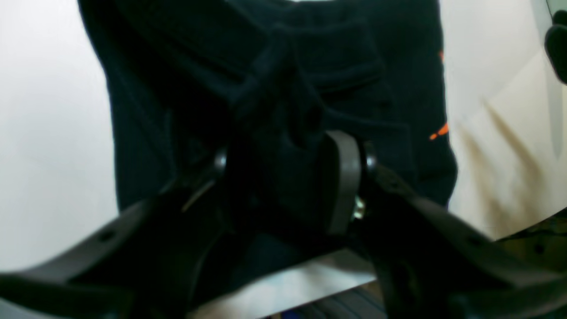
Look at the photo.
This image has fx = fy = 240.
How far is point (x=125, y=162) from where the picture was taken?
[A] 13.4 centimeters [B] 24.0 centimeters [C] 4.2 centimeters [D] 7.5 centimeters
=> A
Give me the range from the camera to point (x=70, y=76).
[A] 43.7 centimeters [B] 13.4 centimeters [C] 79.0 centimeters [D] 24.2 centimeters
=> B
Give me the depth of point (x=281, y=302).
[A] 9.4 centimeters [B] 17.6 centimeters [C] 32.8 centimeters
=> B
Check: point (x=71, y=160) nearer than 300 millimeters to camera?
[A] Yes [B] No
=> A
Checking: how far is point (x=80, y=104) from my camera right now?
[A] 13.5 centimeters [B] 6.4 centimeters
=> A
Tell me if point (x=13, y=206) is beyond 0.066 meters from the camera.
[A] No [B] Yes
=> B
